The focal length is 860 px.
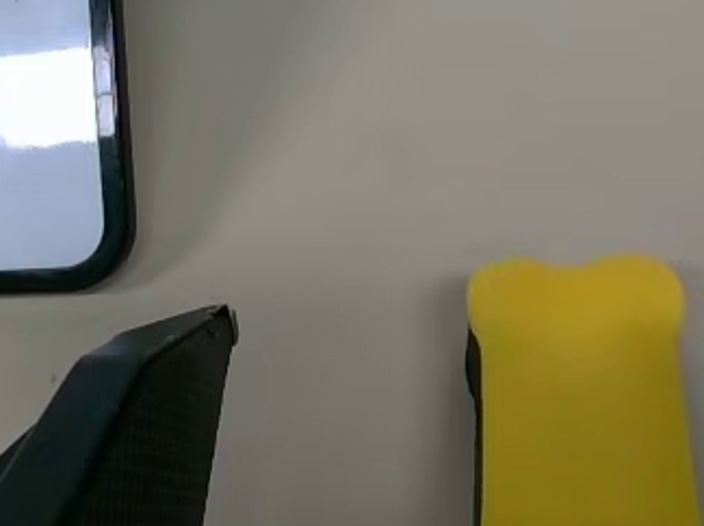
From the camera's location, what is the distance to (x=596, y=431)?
128mm

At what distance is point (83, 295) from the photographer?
0.183 m

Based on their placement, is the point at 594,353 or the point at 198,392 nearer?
the point at 198,392

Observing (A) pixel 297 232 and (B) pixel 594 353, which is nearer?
(B) pixel 594 353

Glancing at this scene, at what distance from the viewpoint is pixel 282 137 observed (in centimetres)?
18.9

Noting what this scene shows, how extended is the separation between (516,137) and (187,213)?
0.238 feet

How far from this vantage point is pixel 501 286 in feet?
0.475

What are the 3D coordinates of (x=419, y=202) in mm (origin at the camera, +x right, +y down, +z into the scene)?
(14, -13, 179)

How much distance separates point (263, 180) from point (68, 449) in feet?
0.400

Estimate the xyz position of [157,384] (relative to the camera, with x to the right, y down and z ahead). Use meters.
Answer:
(-0.018, 0.011, 0.080)

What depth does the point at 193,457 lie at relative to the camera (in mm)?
91

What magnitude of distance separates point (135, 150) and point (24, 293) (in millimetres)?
38

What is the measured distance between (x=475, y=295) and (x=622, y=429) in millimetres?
33

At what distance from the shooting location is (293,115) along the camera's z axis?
0.191m

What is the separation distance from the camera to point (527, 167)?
180mm

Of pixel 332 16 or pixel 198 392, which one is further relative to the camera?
pixel 332 16

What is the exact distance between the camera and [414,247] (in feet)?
0.572
